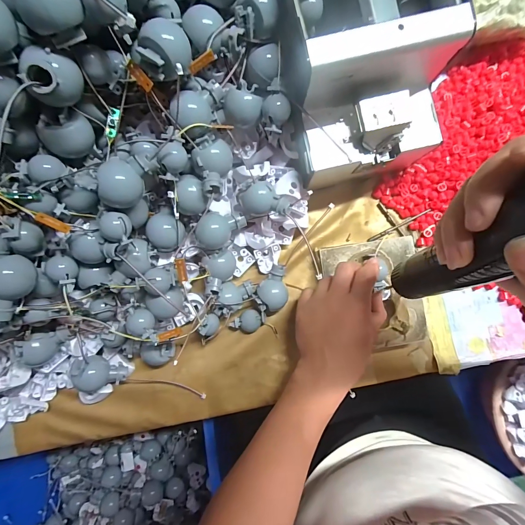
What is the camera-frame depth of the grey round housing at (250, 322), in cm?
34.6
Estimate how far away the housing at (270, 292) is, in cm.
34.3
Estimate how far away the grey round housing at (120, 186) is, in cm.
24.8
